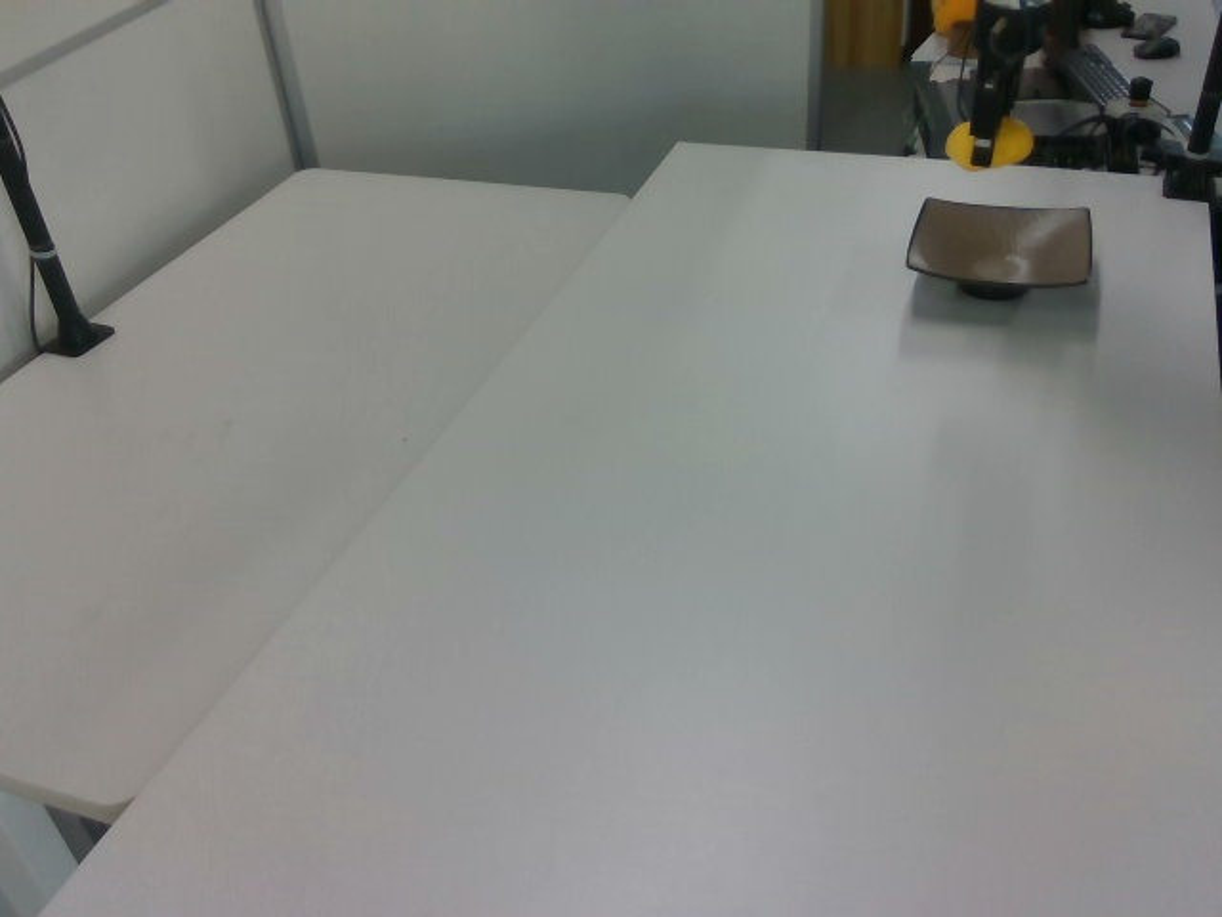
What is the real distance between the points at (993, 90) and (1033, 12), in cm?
8.6
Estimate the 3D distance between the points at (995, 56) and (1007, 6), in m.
0.050
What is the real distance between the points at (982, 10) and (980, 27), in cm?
1.7
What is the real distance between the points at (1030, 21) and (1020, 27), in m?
0.011
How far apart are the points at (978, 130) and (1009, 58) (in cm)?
7.8
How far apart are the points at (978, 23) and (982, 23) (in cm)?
0.6
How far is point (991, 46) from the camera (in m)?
1.219
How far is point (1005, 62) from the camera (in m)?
1.222
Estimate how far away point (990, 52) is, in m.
1.223
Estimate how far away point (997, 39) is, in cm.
121.1
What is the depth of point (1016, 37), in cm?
120.4
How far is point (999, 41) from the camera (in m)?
1.210
